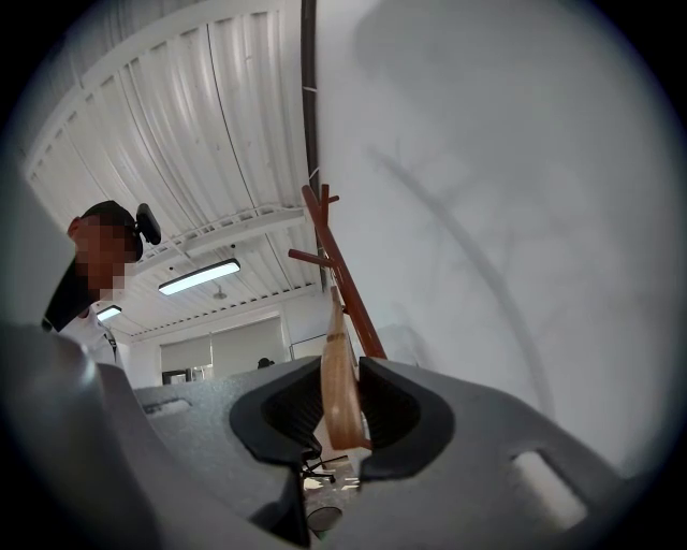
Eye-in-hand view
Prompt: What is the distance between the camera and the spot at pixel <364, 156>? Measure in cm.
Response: 54.4 cm

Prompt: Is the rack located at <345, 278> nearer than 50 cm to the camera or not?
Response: yes

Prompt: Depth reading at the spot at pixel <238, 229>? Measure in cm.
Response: 157.0 cm

